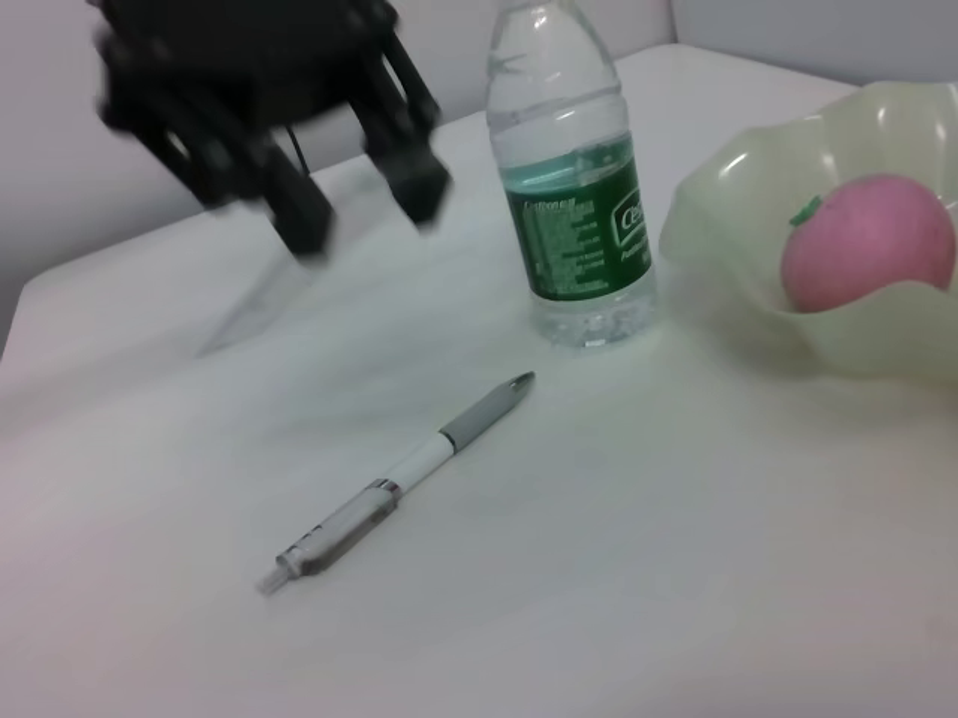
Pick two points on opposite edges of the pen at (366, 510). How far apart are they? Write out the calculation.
Physical span ≈ 14.8 cm
Opposite edges: (262, 592), (533, 381)
Span in the image = √((533 − 262)² + (592 − 381)²) = 343 px
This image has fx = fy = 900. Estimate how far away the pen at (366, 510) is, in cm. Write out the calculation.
Depth = focal length × physical span / span in the image = 900 × 14.8 / 343 = 38.8 cm
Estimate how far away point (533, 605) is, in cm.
30.4
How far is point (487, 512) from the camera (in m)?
0.350
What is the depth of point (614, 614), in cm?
29.2
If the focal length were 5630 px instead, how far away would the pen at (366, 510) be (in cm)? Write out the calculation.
Depth = focal length × physical span / span in the image = 5630 × 14.8 / 343 = 242.9 cm
